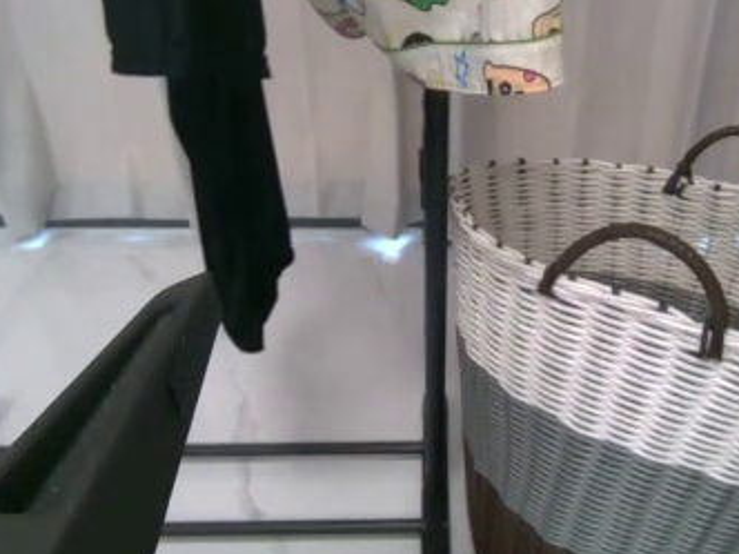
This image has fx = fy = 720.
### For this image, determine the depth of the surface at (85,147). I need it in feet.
5.5 feet.

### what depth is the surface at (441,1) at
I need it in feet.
1.9 feet.

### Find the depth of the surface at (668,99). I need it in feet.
4.8 feet.

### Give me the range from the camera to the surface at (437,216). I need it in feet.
2.5 feet.

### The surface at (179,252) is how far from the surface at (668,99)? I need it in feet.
3.6 feet.

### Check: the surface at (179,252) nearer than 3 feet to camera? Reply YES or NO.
NO.

